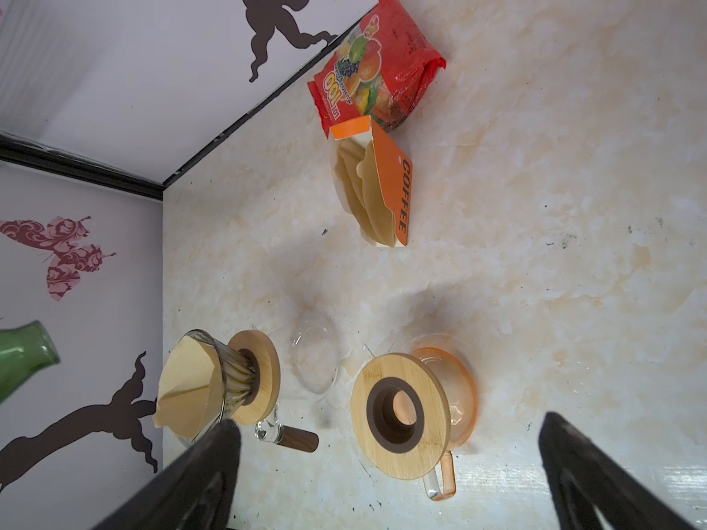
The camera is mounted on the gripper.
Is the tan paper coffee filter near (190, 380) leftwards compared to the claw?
yes
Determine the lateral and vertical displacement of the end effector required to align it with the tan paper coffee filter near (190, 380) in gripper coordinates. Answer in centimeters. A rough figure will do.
left by 22 centimeters, down by 18 centimeters
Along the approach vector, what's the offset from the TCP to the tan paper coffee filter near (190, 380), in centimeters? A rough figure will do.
19 centimeters
